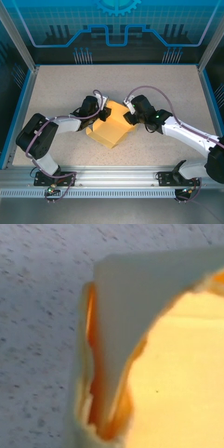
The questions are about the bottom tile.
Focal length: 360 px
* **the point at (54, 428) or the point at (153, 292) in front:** point at (153, 292)
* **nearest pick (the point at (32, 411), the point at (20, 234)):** point at (32, 411)
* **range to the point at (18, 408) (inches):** 6.5
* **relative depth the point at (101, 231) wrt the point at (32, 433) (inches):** 3.0
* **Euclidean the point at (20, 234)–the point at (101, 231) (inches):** 2.2
